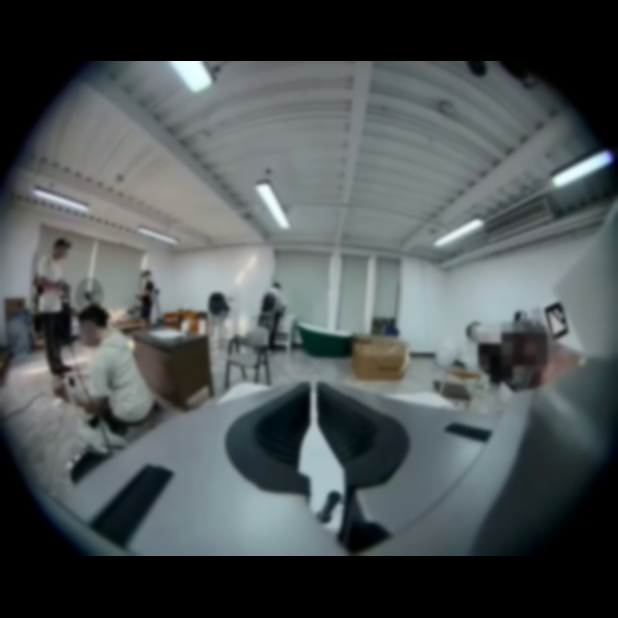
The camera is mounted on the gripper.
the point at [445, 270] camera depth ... 11 ft
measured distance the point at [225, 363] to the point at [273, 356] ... 3 ft
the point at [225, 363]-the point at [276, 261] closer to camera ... The point at [225, 363]
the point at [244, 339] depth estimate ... 6 ft
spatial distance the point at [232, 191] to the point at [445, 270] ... 18 ft
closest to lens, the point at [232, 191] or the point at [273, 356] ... The point at [232, 191]
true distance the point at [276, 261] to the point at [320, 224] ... 5 ft
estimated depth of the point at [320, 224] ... 10 ft
